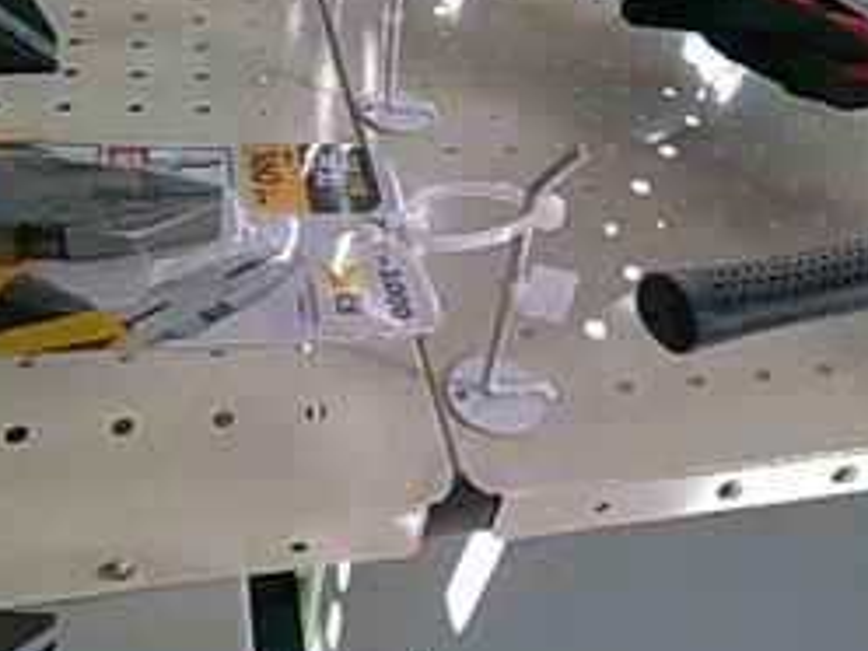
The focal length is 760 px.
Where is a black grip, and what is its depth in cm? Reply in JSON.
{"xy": [712, 306], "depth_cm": 19.1}
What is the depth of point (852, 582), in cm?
104.4
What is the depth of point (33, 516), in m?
0.203
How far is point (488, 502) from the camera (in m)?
0.237
